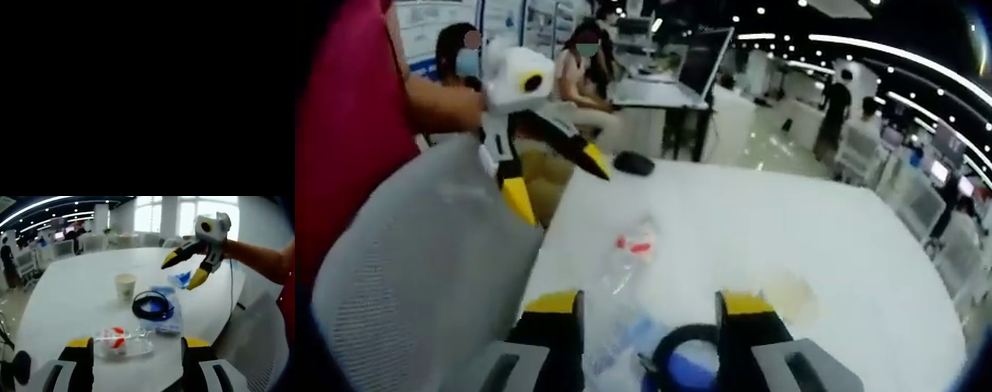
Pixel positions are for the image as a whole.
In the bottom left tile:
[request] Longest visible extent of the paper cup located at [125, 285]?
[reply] 88 mm
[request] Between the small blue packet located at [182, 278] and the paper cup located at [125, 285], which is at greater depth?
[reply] The small blue packet
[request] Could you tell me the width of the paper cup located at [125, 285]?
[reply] 60 mm
